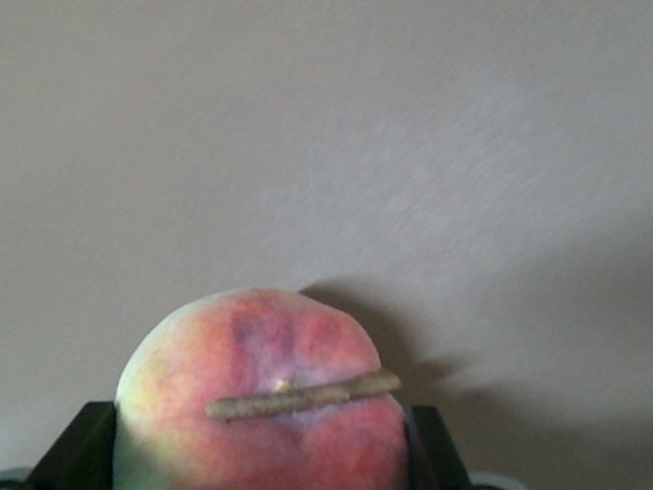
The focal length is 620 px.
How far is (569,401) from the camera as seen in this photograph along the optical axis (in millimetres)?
167

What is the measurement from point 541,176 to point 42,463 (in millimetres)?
139

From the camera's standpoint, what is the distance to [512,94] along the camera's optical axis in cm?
17.1

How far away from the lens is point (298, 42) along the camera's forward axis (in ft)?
0.650

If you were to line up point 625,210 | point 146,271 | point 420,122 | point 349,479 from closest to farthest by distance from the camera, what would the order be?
1. point 349,479
2. point 625,210
3. point 420,122
4. point 146,271

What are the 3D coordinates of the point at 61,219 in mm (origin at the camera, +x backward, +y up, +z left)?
(-239, 10, 105)

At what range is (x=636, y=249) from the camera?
0.522 ft

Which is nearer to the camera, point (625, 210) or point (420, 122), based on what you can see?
point (625, 210)

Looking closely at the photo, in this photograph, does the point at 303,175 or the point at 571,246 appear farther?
the point at 303,175

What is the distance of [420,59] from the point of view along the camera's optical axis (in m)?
0.182

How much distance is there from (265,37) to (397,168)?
0.215 ft

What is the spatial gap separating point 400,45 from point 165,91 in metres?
0.088

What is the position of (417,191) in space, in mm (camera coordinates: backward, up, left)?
(-182, 16, -27)

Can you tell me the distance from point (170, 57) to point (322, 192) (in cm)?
7.9

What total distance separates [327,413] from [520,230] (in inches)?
2.90

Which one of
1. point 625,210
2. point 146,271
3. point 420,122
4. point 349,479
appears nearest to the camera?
point 349,479

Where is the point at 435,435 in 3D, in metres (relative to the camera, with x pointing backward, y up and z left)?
(-0.138, -0.042, -0.024)

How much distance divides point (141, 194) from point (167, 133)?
2.4cm

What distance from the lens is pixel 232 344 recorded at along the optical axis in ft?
0.482

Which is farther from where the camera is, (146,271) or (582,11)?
(146,271)

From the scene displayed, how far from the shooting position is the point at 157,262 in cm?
22.0

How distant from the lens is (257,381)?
5.66 inches

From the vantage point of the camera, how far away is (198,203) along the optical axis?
0.213 meters
